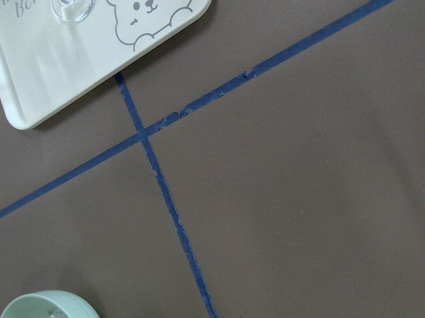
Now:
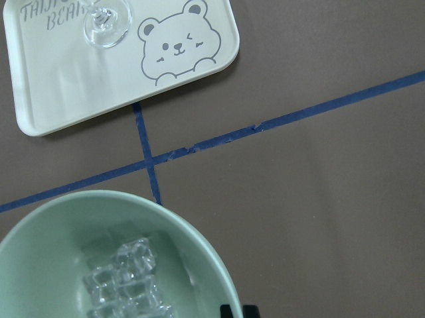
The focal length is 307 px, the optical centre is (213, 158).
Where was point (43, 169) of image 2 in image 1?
[42, 162]
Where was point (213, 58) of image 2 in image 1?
[189, 7]
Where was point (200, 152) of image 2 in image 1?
[193, 113]
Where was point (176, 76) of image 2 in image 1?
[153, 36]
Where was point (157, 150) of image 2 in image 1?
[147, 120]
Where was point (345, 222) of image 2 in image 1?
[364, 161]
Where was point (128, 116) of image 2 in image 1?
[113, 90]
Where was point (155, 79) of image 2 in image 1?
[132, 44]
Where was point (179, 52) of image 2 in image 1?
[152, 8]
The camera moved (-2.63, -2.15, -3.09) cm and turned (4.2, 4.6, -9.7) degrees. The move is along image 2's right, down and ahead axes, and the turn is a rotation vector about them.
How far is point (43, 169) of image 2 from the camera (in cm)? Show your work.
Same point in image 1: (42, 162)
Lens distortion: small
Corrected for the turn = (42, 162) rotated by (-4.2, -4.6, 9.7) degrees = (8, 153)
Shift in x = 8 − 43 = -35 px
Pixels from centre = 8 − 213 = -205 px
Depth = (focal length × move right − pixels from centre × move ahead) / shift = (307 × (-2.63) − (-205) × (-3.09)) / (-35) = (-807.41 − 633.45) / (-35) = -1440.86 / (-35) = 41.2 cm
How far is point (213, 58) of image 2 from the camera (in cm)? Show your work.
Same point in image 1: (189, 7)
Lens distortion: small
Corrected for the turn = (189, 7) rotated by (-4.2, -4.6, 9.7) degrees = (189, 29)
Shift in y = 29 − 58 = -29 px
Pixels from centre = 29 − 158 = -129 px
Depth = (focal length × move down − pixels from centre × move ahead) / shift = (307 × (-2.15) − (-129) × (-3.09)) / (-29) = (-660.05 − 398.61) / (-29) = -1058.66 / (-29) = 36.5 cm
